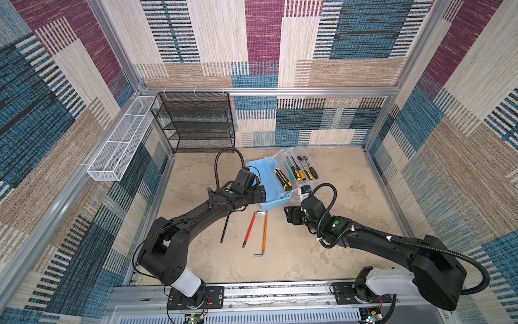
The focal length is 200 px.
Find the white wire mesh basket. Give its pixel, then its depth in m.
(114, 157), 0.734 m
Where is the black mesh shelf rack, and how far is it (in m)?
(192, 122), 1.125 m
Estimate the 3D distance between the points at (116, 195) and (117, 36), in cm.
60.8
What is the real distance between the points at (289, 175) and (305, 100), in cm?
38.8
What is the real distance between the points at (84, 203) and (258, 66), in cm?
82.2
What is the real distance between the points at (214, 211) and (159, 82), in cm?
72.2
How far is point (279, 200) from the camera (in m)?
0.937
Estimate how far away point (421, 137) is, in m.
0.844
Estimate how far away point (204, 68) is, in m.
0.892
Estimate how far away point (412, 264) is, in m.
0.431
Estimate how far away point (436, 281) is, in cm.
41.1
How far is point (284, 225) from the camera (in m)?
0.938
